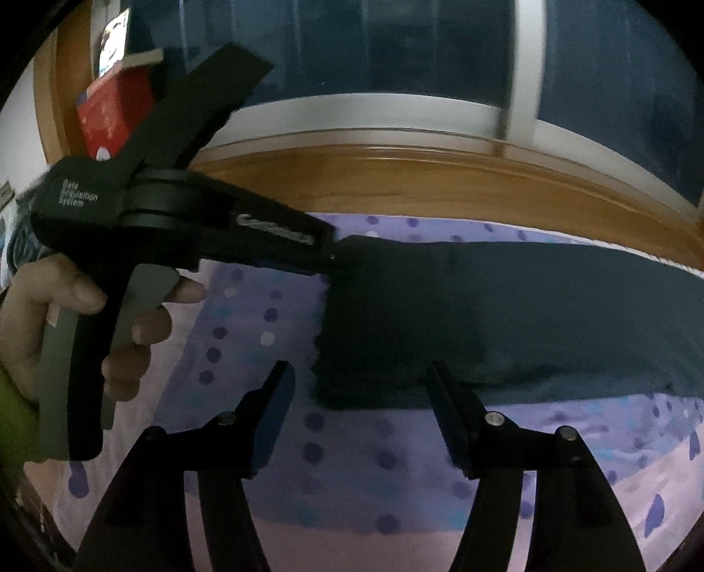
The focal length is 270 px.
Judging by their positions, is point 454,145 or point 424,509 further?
point 454,145

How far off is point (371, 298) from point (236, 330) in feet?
0.345

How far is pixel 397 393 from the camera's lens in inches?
5.91

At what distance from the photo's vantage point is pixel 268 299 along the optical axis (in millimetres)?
204

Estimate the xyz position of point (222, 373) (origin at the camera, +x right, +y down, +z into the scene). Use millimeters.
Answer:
(-93, 56, 169)

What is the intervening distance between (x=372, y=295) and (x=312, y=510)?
0.149 m

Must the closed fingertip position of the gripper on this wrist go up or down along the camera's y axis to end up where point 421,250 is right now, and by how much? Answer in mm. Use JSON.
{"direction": "up", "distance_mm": 72}

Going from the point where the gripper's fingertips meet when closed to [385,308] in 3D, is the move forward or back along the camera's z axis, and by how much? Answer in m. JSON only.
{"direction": "forward", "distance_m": 0.057}

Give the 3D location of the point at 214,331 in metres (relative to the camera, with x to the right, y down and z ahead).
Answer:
(-0.109, 0.030, 0.191)

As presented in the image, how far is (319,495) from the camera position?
11.9 cm

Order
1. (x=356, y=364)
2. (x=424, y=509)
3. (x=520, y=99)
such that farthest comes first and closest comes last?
(x=520, y=99) > (x=356, y=364) > (x=424, y=509)

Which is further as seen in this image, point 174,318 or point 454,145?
point 454,145

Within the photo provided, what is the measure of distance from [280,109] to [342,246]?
236 millimetres

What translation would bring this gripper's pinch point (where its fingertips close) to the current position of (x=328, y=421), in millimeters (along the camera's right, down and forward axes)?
(-16, 39, 17)

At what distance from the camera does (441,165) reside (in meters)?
0.225

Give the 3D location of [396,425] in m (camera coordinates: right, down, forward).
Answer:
(0.024, 0.076, 0.141)

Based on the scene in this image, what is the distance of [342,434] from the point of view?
14.1cm

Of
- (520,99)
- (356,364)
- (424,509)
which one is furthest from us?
(520,99)

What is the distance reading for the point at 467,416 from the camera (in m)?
0.075

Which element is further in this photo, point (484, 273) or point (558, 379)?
point (484, 273)

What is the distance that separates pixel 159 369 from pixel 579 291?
367mm

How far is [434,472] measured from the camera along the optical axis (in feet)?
0.403

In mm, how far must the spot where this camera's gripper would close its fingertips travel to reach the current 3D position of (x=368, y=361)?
34

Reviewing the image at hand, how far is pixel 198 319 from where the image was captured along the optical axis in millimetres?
197

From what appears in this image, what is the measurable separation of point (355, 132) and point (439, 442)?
333 millimetres

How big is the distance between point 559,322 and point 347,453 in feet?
0.593

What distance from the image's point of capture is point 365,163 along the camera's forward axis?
0.747ft
